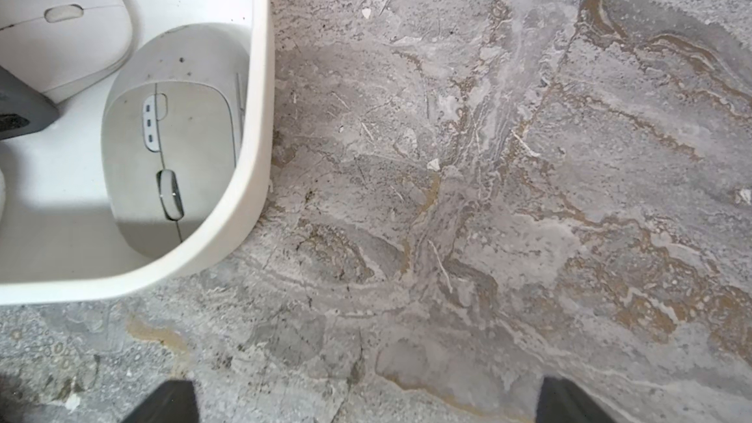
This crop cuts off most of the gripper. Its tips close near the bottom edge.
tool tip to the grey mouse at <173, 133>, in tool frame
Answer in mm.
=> The displacement from the fingertips to the grey mouse at <173, 133> in the end-effector frame is 81 mm left, 16 mm up and 97 mm forward.
